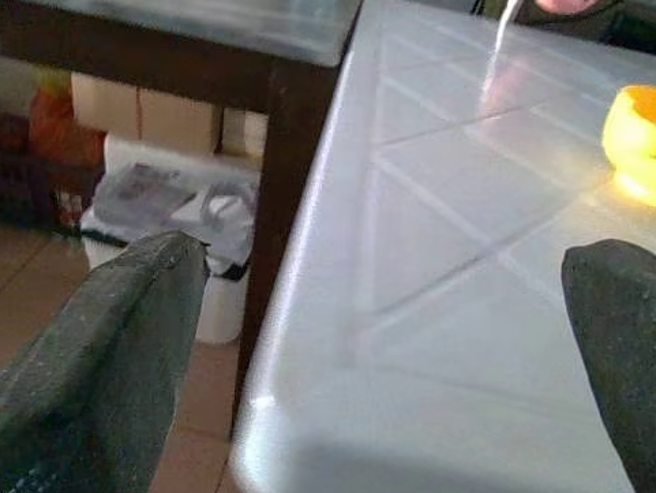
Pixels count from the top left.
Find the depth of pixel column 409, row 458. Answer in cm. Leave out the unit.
17.0
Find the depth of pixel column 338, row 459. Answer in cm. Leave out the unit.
17.2
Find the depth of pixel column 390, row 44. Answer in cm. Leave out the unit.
56.2
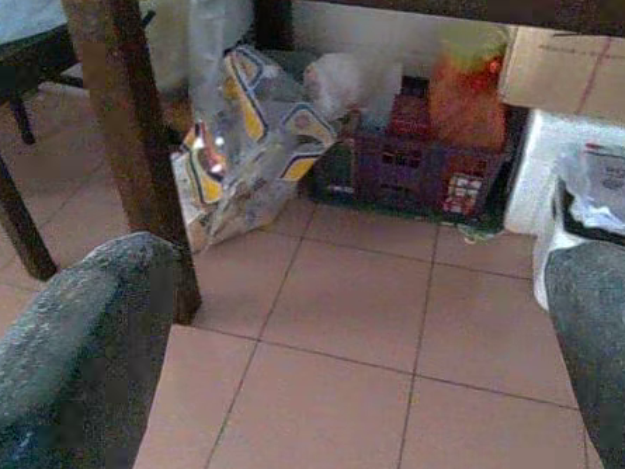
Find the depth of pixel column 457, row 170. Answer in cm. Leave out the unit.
112.8
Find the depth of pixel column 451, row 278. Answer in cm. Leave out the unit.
108.3
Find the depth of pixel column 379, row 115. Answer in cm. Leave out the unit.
118.5
